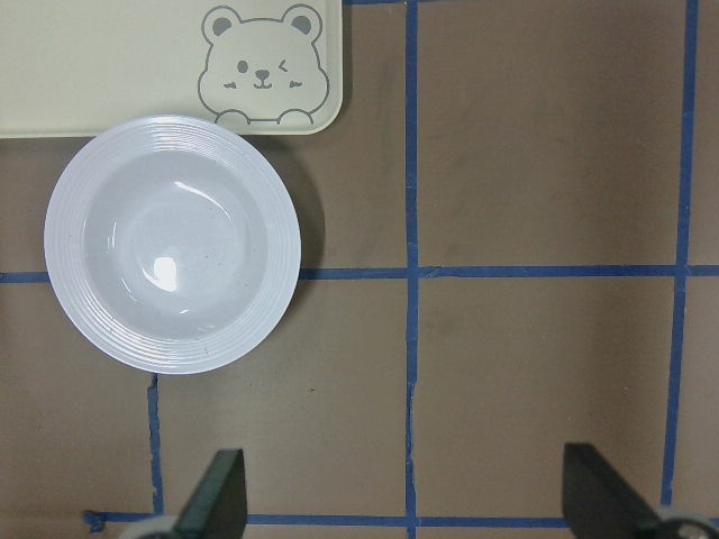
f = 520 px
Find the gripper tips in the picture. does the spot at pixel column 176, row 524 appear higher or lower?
Lower
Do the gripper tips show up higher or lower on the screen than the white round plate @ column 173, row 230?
Lower
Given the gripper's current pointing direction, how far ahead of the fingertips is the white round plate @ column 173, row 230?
0.320 m
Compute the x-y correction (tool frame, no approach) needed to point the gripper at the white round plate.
Left by 0.184 m / up by 0.064 m
